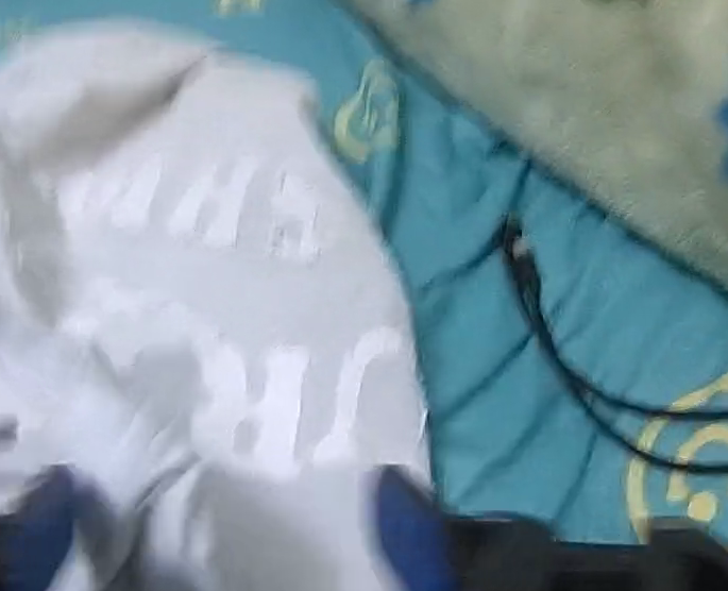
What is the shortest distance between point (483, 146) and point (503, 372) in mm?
166

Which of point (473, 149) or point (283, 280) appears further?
point (473, 149)

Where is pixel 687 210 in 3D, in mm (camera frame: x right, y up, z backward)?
(143, 36, -326)

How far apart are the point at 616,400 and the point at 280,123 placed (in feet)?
0.59

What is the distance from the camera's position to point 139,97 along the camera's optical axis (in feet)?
1.24

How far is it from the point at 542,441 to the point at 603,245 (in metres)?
0.12

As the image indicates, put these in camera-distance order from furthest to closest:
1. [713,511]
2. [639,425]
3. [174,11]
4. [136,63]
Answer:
[174,11] > [136,63] > [639,425] > [713,511]

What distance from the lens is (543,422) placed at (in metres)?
0.31

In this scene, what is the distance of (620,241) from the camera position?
0.37 metres

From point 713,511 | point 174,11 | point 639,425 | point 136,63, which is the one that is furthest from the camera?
point 174,11

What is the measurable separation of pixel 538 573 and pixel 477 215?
311mm

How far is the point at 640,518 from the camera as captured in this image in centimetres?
27.4

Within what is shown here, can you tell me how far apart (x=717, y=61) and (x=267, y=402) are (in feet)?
0.73

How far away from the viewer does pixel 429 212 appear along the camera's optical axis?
1.257ft

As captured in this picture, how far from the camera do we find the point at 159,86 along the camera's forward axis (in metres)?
0.38

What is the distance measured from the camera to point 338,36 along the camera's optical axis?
0.52m

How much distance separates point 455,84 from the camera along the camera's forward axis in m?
0.45

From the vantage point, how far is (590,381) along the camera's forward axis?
318 millimetres

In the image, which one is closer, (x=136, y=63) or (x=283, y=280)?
(x=283, y=280)

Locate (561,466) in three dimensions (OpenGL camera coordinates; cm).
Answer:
(7.7, -6.4, -29.1)

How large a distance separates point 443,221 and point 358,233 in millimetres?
91

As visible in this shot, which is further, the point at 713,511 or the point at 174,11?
the point at 174,11

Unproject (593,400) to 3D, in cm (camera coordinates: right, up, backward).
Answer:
(9.6, -4.2, -31.6)
